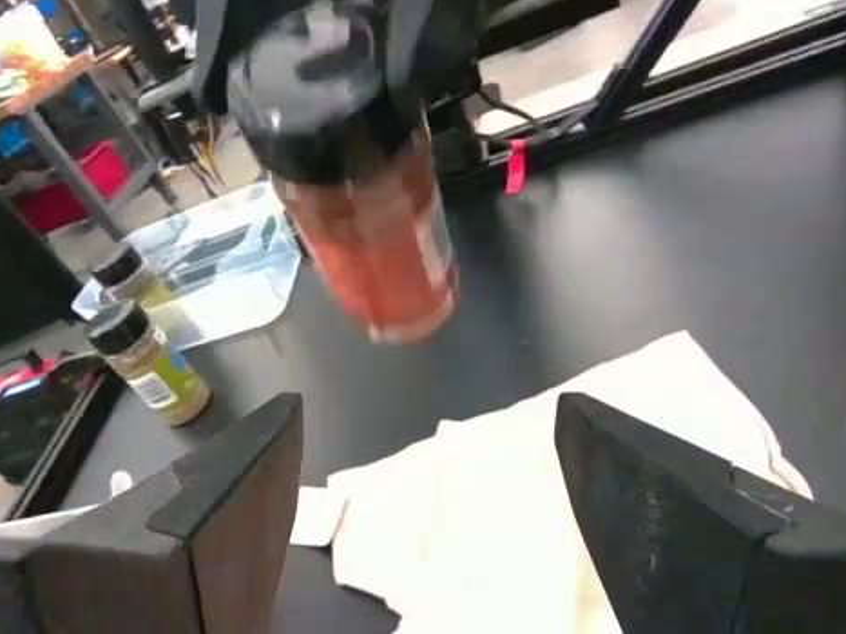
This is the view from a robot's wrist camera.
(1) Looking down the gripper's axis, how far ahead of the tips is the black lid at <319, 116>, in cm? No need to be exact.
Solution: 4 cm
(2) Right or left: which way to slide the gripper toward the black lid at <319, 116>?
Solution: left
